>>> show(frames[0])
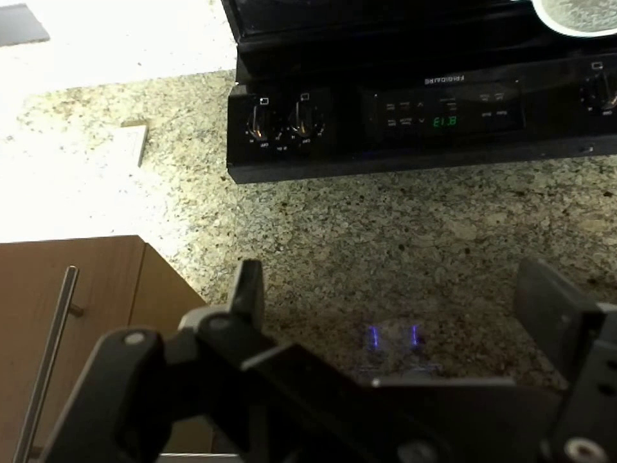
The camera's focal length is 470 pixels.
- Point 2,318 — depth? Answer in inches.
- 18.8in
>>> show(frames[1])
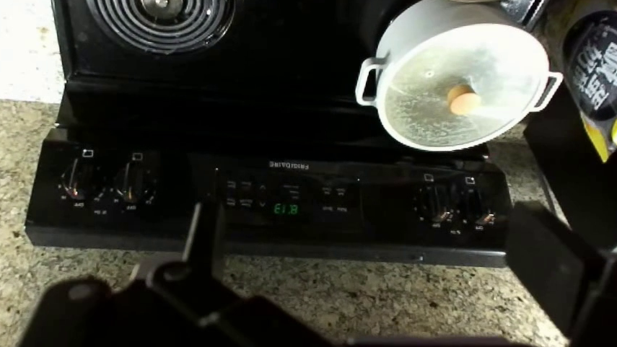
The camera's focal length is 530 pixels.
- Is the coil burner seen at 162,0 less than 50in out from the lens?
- yes
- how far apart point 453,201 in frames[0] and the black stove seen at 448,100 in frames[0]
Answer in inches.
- 6.6in
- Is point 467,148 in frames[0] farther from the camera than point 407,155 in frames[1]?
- no
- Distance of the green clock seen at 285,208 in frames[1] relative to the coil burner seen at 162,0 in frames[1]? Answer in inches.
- 14.3in
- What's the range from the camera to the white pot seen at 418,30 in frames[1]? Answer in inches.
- 30.7in
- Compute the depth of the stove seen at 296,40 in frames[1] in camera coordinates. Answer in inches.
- 34.0in
